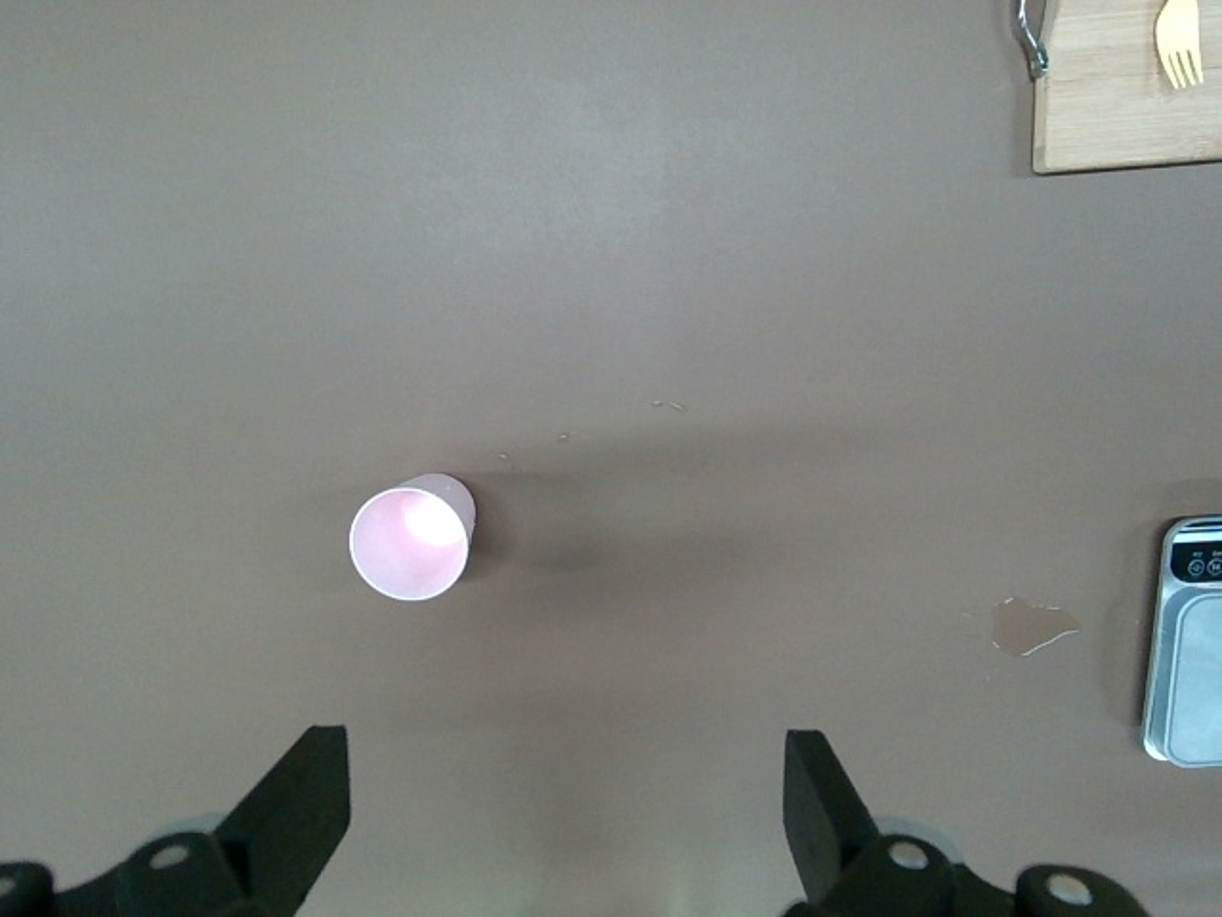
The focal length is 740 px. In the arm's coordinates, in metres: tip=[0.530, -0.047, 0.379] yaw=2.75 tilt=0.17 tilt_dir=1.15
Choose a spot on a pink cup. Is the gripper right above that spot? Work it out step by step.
Pink cup: pixel (409, 539)
Spot straight below the gripper: (605, 414)
Gap right in the picture ≈ -0.146 m
Gap up in the picture ≈ -0.087 m
Picture right, in the arm's axes = (cos(yaw), sin(yaw)) = (cos(2.75), sin(2.75)) = (-0.924, 0.382)
Picture up, in the arm's axes = (-sin(yaw), cos(yaw)) = (-0.382, -0.924)
Move = gap right · picture right + gap up · picture up = -0.146 · (-0.924, 0.382) + (-0.087) · (-0.382, -0.924) = (0.168, 0.025) m
Target = tip + move = (0.530, -0.047) + (0.168, 0.025) = (0.698, -0.022) m
Length of the move = √(0.168² + 0.025²) = 0.170 m
Lined up (within 0.02 m)? 0.170 ≥ 0.02, so no
